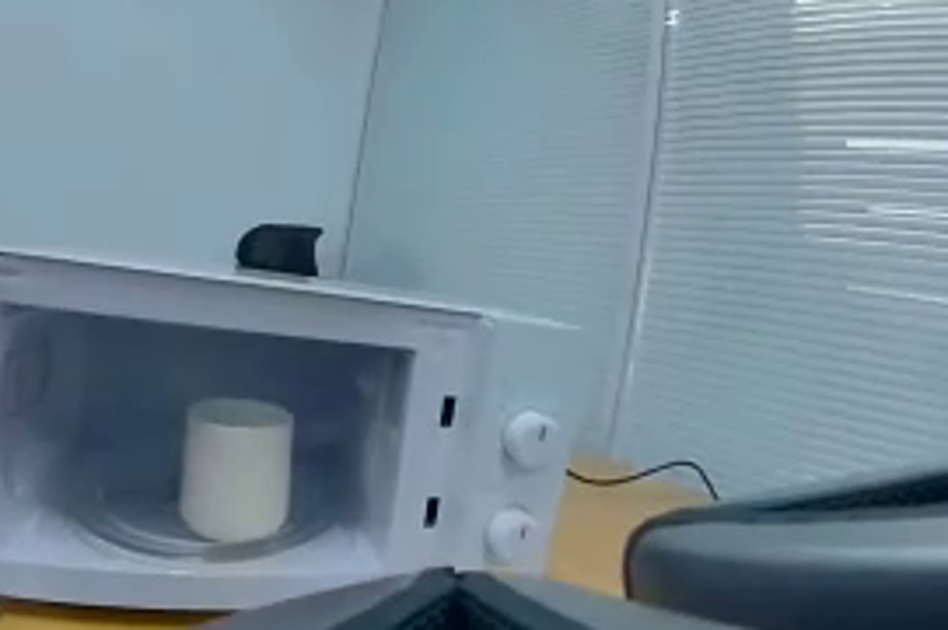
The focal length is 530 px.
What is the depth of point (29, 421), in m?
0.405
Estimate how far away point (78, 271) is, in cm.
29.0
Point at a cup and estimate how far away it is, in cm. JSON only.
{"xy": [236, 467], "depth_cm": 36.5}
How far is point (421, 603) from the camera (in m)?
0.091
